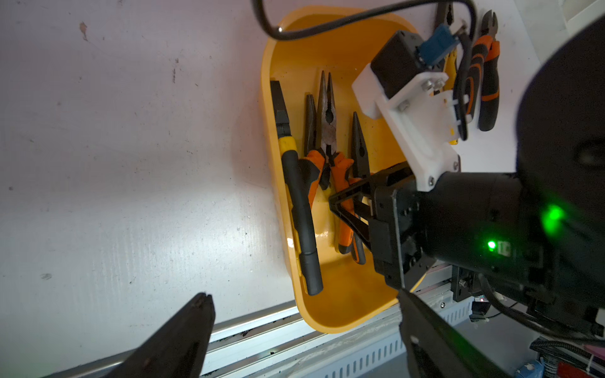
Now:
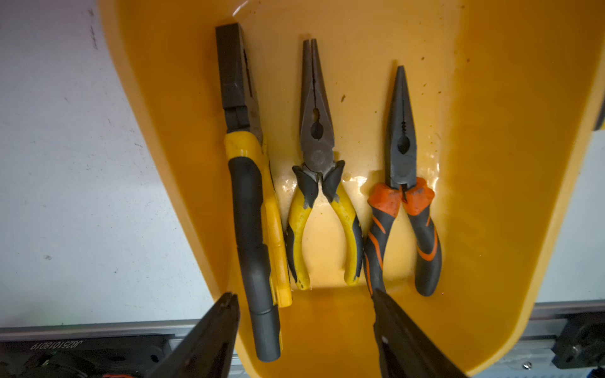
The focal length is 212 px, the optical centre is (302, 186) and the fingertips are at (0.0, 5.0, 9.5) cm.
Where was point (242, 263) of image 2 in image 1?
[294, 218]
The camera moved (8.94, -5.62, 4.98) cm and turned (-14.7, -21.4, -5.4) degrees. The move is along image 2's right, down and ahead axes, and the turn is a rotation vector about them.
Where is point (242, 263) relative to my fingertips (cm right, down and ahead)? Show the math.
In image 1: (294, 218)
Lens distortion: small
Corrected for the turn = (294, 218) rotated by (14.7, 21.4, 5.4) degrees = (376, 166)
Parallax in x = 376 - 242 = 134 px
Pixels from centre = 376 - 302 = 74 px
Depth = (focal length * move right - pixels from centre * move ahead) / parallax = (212 * 8.94 - 74 * 4.98) / 134 = (1895.28 - 368.52) / 134 = 1526.76 / 134 = 11.4 cm
Right of the camera: about -3.3 cm
Down from the camera: about 3.9 cm
Offset = (right, down, depth) - fingertips = (-3.3, 3.9, 11.4) - (0.0, 5.0, 9.5) = (-3.3, -1.1, 1.9) cm
Between the fingers? no
